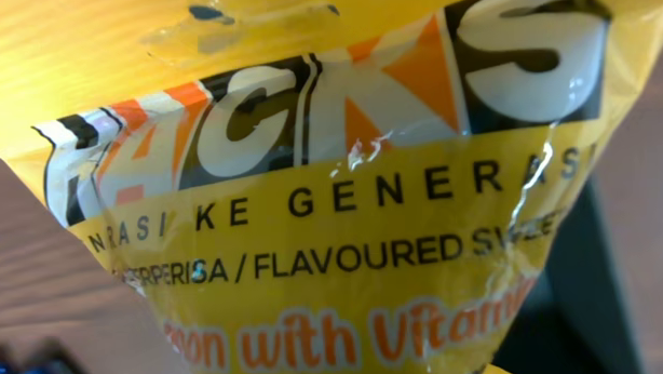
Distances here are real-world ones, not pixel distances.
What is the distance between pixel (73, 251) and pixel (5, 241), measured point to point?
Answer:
0.051 metres
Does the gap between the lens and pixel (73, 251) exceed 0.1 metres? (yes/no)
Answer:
yes
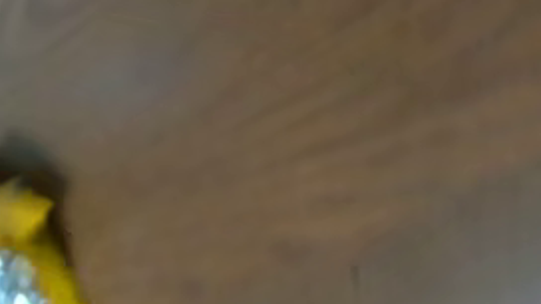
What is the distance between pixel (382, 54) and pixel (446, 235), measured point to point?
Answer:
0.085 metres
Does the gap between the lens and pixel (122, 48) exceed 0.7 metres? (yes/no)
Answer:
no
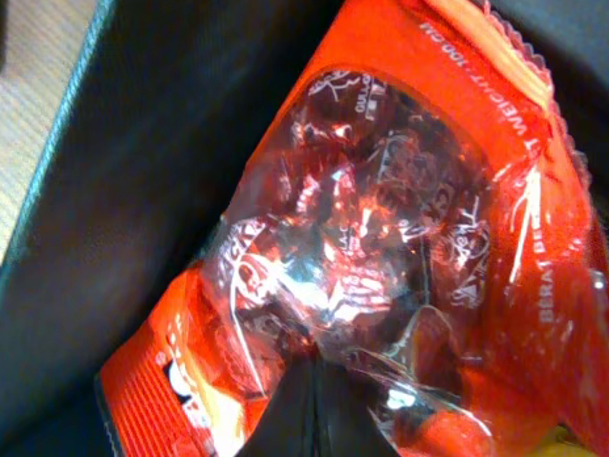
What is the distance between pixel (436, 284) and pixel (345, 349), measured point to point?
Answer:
0.025 metres
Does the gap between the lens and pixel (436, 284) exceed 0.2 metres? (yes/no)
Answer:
no
